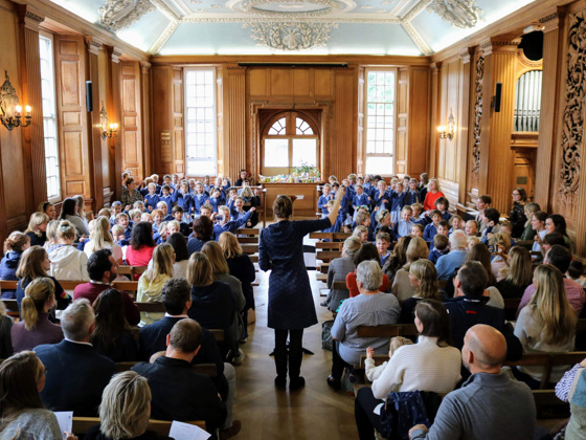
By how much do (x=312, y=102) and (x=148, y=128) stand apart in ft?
16.7

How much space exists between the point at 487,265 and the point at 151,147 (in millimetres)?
13409

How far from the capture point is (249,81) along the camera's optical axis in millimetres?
16910

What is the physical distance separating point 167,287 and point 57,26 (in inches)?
342

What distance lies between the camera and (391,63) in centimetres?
1686

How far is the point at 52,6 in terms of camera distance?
9.86 m

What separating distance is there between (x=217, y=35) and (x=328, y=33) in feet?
10.7

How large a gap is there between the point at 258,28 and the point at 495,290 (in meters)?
13.1

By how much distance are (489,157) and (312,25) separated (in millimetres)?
6804

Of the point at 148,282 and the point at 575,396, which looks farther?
the point at 148,282

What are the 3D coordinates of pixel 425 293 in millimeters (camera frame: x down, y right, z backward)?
(610, 1094, -4603)

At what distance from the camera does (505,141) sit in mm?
12268

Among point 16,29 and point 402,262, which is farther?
point 16,29

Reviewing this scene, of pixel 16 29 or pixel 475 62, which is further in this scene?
pixel 475 62

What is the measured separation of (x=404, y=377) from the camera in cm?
337

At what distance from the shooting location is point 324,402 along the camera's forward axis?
5103 mm

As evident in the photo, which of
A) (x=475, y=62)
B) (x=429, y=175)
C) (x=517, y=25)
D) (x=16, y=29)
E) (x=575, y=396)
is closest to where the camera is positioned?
(x=575, y=396)

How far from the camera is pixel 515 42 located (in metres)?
11.8

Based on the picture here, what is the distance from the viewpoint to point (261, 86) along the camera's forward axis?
55.6ft

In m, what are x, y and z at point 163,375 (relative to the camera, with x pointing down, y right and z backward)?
(0.89, -0.74, -3.14)

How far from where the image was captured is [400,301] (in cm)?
540

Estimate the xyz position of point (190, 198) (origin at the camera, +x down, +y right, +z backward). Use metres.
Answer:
(-0.49, -2.33, -12.59)

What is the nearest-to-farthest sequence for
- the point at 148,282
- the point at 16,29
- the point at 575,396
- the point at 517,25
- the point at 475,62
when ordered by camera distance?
1. the point at 575,396
2. the point at 148,282
3. the point at 16,29
4. the point at 517,25
5. the point at 475,62
